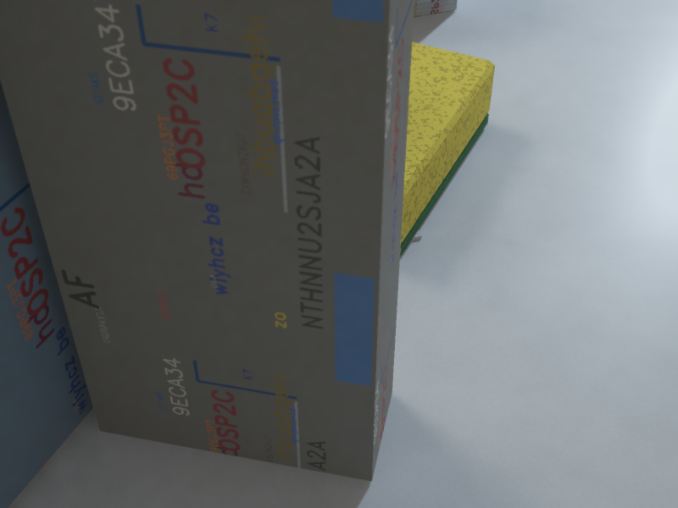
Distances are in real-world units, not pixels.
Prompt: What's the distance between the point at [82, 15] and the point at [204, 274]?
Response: 76 mm.

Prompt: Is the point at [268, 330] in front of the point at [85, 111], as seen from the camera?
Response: No.

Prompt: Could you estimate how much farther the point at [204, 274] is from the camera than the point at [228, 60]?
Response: 46 mm.

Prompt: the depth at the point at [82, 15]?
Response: 202 mm.

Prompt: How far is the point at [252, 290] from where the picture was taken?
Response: 248 mm.

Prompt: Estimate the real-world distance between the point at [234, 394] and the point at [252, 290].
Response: 46 mm.

